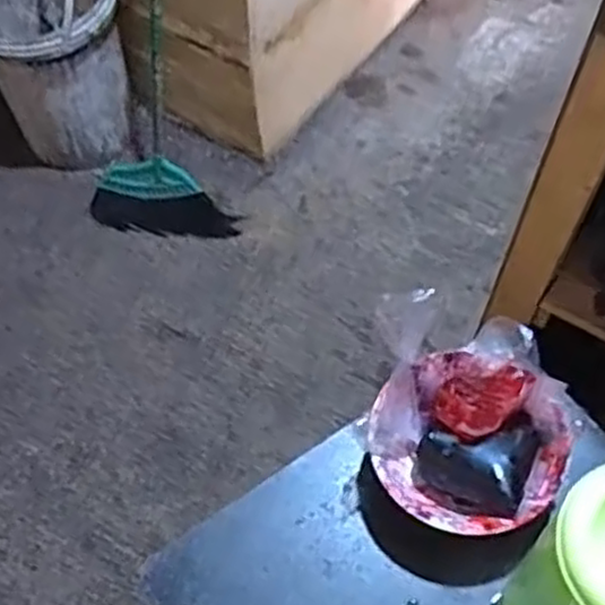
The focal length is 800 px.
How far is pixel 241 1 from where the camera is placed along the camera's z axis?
159.2 centimetres

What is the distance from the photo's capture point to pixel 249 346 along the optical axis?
5.052 feet

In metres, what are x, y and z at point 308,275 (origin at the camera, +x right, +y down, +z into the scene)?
(0.010, -0.051, 1.643)

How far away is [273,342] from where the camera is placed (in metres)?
1.547

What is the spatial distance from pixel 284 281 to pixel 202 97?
18.65 inches

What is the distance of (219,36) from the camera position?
5.496ft

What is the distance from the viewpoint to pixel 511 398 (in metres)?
0.643

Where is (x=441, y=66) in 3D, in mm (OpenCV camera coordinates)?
(323, -545, 1956)

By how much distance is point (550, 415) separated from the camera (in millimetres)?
616

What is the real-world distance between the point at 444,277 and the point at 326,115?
510mm

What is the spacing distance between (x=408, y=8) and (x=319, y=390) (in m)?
1.031

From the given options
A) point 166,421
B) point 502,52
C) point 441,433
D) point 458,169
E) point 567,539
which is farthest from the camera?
point 502,52

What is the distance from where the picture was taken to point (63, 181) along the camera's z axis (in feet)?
5.908

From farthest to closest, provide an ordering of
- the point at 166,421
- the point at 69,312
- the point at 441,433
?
the point at 69,312 > the point at 166,421 > the point at 441,433

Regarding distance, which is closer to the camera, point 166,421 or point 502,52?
point 166,421

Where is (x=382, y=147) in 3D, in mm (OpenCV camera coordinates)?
(175, -336, 1823)

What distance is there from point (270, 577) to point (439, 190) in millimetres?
1253

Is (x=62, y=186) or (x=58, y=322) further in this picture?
(x=62, y=186)

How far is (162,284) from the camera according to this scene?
164.6 cm

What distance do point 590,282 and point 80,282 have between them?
3.706 ft

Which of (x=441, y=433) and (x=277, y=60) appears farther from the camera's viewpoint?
(x=277, y=60)

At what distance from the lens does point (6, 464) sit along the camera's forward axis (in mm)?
1415

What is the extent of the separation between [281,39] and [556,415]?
4.068ft
